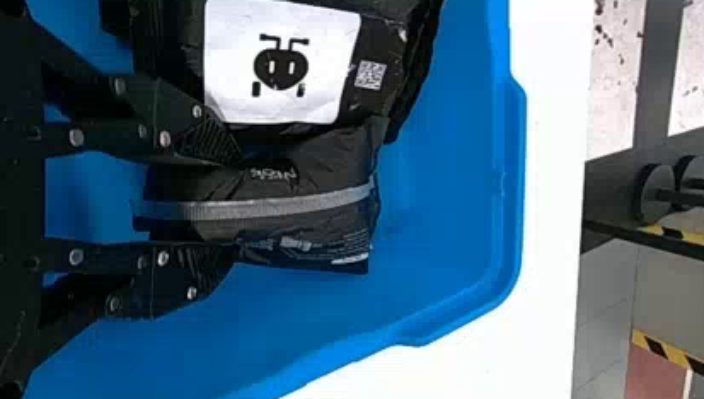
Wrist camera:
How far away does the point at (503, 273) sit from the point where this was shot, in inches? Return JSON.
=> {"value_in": 8.1}
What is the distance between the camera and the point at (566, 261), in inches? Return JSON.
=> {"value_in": 13.7}
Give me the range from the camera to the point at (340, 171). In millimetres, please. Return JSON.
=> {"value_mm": 179}
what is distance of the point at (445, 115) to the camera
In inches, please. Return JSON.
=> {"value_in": 8.2}
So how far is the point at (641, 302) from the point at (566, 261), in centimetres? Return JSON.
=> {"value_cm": 226.2}
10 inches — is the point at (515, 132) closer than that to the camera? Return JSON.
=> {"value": true}
